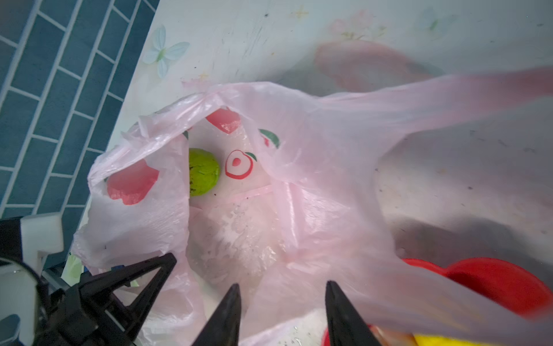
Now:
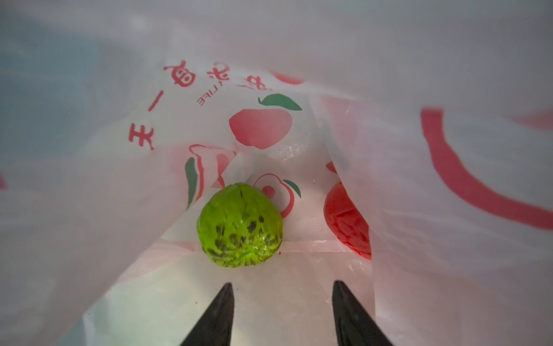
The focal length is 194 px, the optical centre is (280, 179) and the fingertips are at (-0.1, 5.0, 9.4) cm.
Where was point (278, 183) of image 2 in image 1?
[242, 156]
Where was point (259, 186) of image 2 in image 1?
[231, 158]
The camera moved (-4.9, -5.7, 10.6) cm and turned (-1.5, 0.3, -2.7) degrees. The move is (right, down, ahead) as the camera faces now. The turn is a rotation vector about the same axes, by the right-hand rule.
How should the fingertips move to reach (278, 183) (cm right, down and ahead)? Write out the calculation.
Match in image 1: (242, 156)
Lens distortion: small, but non-square pixels can throw off triangulation
Depth ≈ 20.6 cm
Right of the camera = (x - centre x) × depth / focal length = (278 - 280) × 20.6 / 194 = -0.2 cm
Down from the camera = (y - centre y) × depth / focal length = (183 - 179) × 20.6 / 194 = 0.4 cm
Offset = (right, down, depth) - fingertips = (-0.2, 0.4, 20.6) - (-0.1, 5.0, 9.4) = (-0.1, -4.6, 11.2) cm
Between the fingers? no
